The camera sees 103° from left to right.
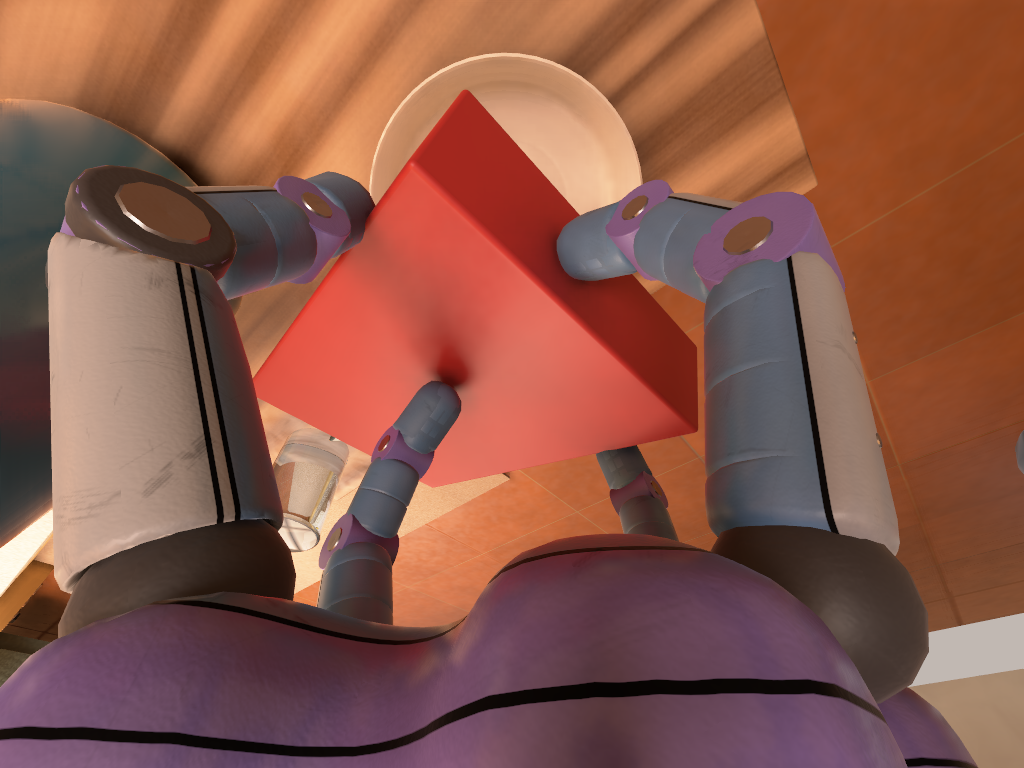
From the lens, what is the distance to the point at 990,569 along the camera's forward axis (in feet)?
6.995

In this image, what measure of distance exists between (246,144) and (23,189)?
0.129 meters

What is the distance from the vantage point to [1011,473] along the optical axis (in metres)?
1.587

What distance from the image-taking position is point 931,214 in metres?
0.935

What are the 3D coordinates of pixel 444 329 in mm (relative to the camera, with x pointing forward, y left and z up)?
(159, 26, 21)

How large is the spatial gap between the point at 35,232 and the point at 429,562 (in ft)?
6.809

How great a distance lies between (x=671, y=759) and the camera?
0.075ft

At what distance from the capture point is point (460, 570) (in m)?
2.073

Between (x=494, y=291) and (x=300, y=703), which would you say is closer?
(x=300, y=703)

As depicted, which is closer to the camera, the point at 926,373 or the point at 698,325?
the point at 698,325

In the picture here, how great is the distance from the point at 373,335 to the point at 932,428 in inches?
77.41

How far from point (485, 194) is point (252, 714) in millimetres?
124

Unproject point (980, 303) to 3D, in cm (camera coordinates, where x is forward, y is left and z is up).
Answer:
(109.0, -125.4, 21.6)

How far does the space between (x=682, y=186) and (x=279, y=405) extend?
0.322m

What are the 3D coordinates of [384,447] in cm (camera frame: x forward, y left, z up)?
(17.3, 5.4, -2.7)

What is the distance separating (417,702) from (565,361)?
0.422ft

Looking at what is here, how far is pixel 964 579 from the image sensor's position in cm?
220.8

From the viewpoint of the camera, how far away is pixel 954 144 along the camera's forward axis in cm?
84.3

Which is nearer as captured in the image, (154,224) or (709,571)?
(709,571)

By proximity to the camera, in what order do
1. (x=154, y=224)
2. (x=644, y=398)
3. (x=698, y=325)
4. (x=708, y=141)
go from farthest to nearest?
(x=698, y=325) > (x=708, y=141) > (x=644, y=398) > (x=154, y=224)

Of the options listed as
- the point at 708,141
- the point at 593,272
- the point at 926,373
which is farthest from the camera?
the point at 926,373

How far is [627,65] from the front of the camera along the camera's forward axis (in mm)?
255

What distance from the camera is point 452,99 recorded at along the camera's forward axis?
0.249 metres
